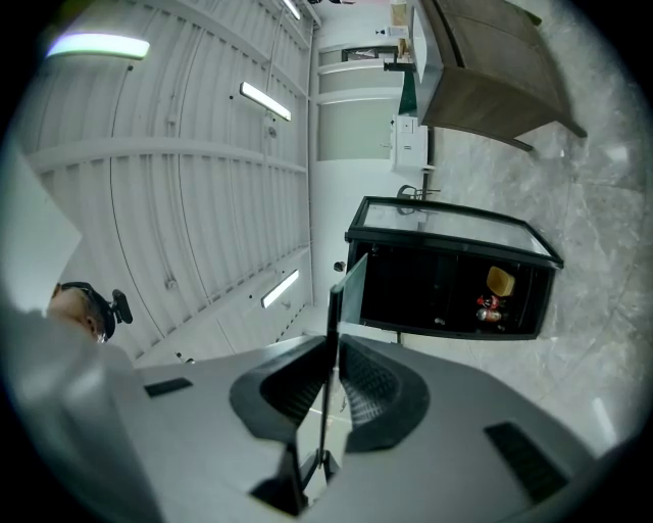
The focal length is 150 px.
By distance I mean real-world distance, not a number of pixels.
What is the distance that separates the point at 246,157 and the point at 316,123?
7.625 ft

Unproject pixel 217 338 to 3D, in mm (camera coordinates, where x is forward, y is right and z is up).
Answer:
(1782, -1635, -1122)

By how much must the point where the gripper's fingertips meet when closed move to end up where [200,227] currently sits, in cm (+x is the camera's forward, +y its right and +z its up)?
(135.6, -152.3, 43.8)

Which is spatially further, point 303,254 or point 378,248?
point 303,254

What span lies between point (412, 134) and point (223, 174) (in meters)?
3.108

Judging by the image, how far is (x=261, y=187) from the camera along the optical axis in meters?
2.303

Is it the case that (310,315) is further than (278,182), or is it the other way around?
(310,315)

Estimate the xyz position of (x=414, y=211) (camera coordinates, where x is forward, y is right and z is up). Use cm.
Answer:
(66.0, 39.0, 22.8)

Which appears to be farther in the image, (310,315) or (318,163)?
(310,315)

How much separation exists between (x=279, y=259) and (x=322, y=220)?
141.8 cm

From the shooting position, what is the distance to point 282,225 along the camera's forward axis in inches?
119.09

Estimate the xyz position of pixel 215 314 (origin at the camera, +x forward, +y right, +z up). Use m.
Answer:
(1.610, -1.451, -0.672)

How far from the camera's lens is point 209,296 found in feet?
5.473

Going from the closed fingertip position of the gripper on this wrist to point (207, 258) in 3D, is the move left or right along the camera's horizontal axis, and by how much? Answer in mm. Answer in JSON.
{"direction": "left", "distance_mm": 1527}

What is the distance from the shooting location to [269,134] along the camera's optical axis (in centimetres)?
181.4

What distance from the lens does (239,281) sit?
84.68 inches

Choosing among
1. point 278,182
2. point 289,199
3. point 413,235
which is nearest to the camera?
point 413,235

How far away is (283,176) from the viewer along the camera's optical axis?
278.1 centimetres

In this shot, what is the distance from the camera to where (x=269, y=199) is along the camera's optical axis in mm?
2549

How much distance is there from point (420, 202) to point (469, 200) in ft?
3.635

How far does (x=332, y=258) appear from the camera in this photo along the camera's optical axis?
12.837 ft

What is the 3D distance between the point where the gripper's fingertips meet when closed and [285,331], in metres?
4.089

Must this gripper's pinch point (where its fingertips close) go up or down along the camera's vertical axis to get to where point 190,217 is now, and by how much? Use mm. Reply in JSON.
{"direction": "up", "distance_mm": 529}

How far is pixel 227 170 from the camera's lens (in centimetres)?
163.3

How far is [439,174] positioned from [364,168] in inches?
59.31

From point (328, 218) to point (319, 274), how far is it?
60.30 inches

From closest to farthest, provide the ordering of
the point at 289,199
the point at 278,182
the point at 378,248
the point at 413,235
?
1. the point at 413,235
2. the point at 378,248
3. the point at 278,182
4. the point at 289,199
